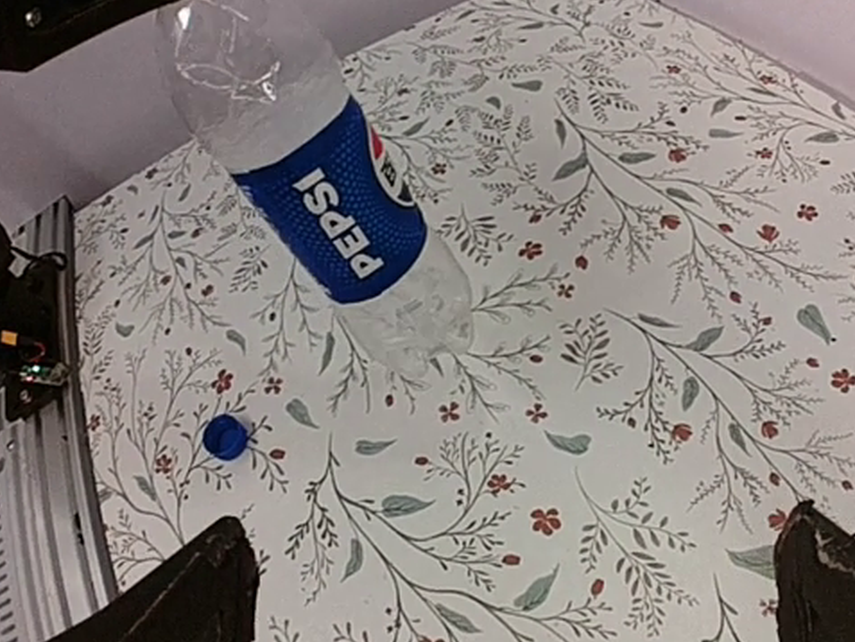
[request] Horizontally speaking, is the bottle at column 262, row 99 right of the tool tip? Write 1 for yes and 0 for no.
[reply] 0
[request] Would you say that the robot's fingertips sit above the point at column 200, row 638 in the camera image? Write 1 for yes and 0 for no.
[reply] 1
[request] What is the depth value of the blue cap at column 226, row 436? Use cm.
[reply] about 37.0 centimetres
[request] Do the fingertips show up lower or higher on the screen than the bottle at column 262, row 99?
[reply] lower
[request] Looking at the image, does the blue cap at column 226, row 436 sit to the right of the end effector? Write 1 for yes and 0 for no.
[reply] 0
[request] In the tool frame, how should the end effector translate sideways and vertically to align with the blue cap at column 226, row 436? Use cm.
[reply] 18.9 centimetres to the left, then 19.0 centimetres down
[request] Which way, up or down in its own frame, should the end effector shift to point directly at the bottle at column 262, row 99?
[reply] up
